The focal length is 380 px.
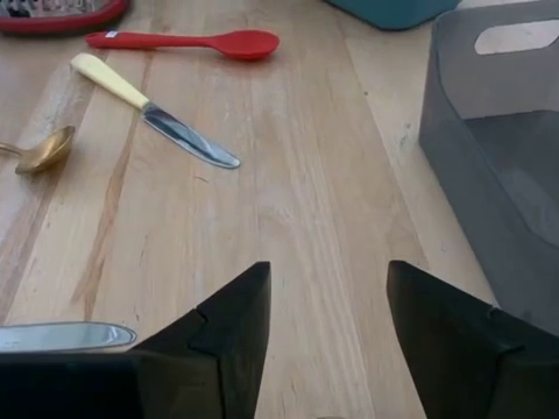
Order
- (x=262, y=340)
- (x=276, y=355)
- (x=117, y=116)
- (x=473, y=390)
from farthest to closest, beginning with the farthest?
(x=117, y=116) > (x=276, y=355) > (x=262, y=340) > (x=473, y=390)

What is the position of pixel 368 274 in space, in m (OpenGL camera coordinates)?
(0.050, -0.036, -0.209)

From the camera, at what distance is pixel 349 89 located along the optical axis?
1.045 feet

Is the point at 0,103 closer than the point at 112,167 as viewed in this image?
No

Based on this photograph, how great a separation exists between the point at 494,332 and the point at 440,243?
0.543ft

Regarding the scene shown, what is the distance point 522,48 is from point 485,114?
0.160 ft

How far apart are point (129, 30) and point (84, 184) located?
0.734 feet

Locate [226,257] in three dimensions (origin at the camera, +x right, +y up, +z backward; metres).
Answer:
(-0.031, -0.028, -0.223)

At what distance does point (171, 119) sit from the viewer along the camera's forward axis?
0.30 m

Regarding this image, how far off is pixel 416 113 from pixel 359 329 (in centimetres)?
18.4

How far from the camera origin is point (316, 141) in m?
0.28

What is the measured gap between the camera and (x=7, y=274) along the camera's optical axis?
226 mm

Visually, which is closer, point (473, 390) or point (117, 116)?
point (473, 390)

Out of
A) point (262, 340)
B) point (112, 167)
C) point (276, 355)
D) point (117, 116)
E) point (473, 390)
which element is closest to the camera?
point (473, 390)

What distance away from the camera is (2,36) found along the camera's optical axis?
0.42 m

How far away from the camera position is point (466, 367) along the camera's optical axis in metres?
0.07

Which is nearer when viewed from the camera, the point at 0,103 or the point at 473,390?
the point at 473,390

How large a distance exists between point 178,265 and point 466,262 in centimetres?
16.5

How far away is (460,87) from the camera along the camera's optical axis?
259mm

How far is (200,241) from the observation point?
0.23 meters

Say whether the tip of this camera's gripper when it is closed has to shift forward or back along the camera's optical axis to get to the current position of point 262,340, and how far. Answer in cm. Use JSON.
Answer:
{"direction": "back", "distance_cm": 1.9}

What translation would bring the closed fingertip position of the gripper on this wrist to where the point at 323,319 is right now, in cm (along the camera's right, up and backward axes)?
(0.8, -3.8, -8.7)

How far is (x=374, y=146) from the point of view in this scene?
0.27 meters

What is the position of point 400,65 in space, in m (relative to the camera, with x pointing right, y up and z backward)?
(0.109, 0.129, -0.337)

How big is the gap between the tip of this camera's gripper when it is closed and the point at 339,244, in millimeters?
116

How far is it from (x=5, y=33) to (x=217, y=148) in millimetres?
315

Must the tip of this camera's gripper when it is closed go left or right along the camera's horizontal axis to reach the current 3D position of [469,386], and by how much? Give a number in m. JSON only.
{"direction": "right", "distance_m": 0.019}
